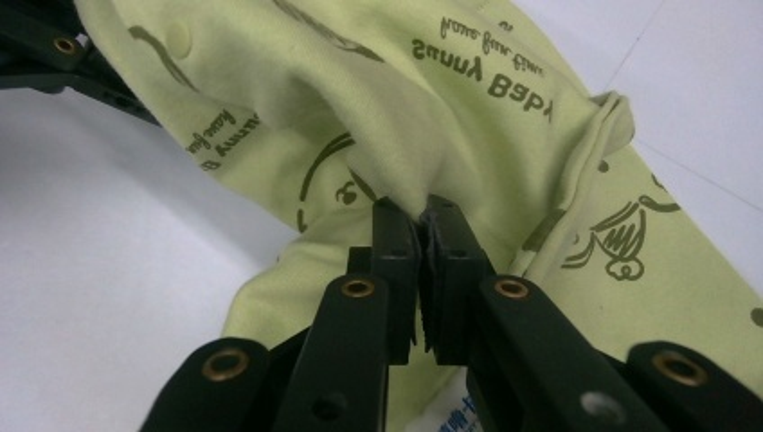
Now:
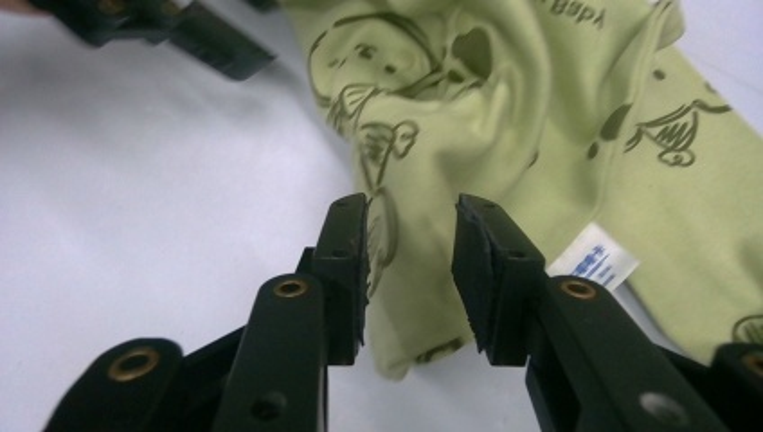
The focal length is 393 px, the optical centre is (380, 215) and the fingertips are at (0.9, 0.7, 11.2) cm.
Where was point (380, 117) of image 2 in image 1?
[238, 332]
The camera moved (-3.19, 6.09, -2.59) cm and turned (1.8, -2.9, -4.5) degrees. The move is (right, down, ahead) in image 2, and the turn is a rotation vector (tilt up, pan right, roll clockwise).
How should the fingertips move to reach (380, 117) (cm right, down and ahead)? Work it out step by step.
Match in image 1: (238, 332)
Lens distortion: small
Without the rotation = (238, 332) rotated by (-1.8, 2.9, 4.5) degrees = (250, 333)
Disparity in y = 333 - 117 = 216 px
Pixels from centre = 333 - 215 = 118 px
Depth = (focal length · move down - pixels from centre · move ahead) / disparity = (393 · 6.09 - 118 · (-2.59)) / 216 = (2393.37 - (-305.62)) / 216 = 2698.99 / 216 = 12.5 cm
Right of the camera = (x - centre x) · depth / focal length = (380 - 380) · 12.5 / 393 = 0.0 cm
Down from the camera = (y - centre y) · depth / focal length = (117 - 215) · 12.5 / 393 = -3.1 cm
Offset = (right, down, depth) - fingertips = (0.0, -3.1, 12.5) - (0.9, 0.7, 11.2) = (-0.9, -3.8, 1.3) cm
Between the fingers? no
